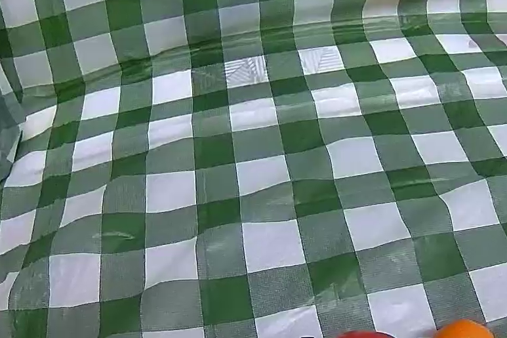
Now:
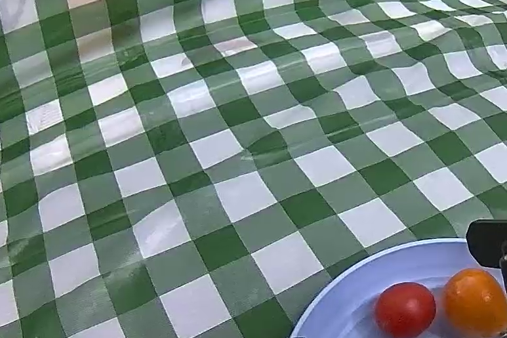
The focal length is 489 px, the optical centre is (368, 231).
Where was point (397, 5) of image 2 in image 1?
out of view
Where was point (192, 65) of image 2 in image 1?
[480, 49]
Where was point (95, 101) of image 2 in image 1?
[380, 59]
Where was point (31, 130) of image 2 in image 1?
[307, 70]
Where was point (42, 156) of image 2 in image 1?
[326, 100]
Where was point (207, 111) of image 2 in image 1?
[501, 99]
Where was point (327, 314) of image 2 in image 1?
out of view
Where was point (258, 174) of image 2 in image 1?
out of view
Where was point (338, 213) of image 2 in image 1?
out of view
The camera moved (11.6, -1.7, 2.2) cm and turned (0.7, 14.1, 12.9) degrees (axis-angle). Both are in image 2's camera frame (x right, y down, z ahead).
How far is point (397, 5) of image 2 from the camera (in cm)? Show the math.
Match in image 1: out of view, so can't triangulate
Depth: about 50.4 cm
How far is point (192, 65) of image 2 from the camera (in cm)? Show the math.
Match in image 1: (480, 49)
Lens distortion: too large to triangulate
Depth: about 39.4 cm
